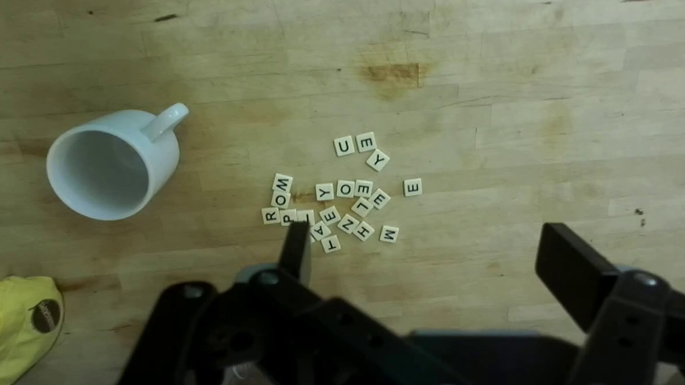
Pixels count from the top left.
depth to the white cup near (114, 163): 42.3 cm
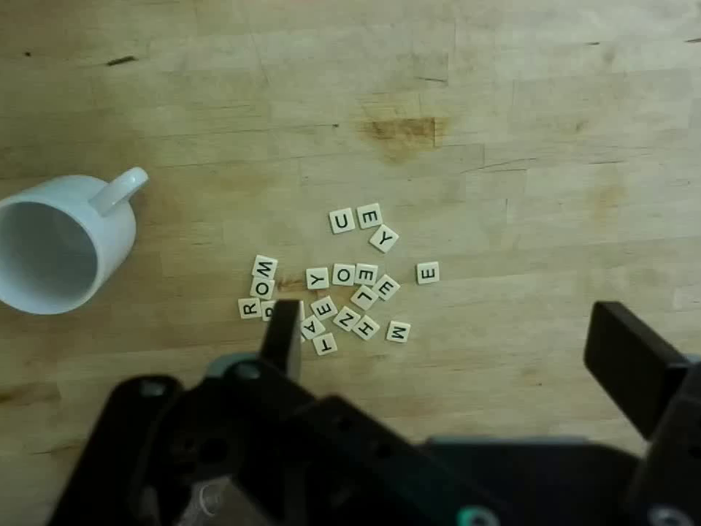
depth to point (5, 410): 49.5 cm
